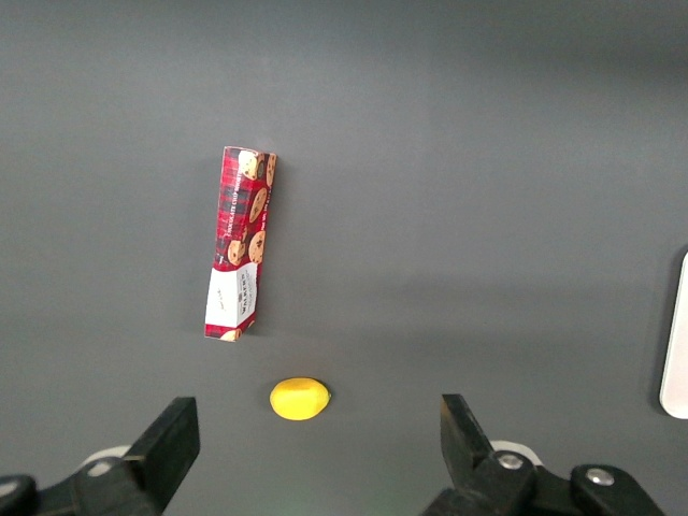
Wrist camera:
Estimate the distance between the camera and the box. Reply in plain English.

From where the picture was taken, the box is about 49 centimetres away.

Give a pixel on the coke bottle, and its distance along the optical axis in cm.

This photo doesn't show any coke bottle.

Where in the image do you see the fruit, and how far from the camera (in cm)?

(300, 399), 56 centimetres

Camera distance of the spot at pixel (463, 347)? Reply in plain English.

The range from the camera to the spot at pixel (463, 347) is 60 centimetres.

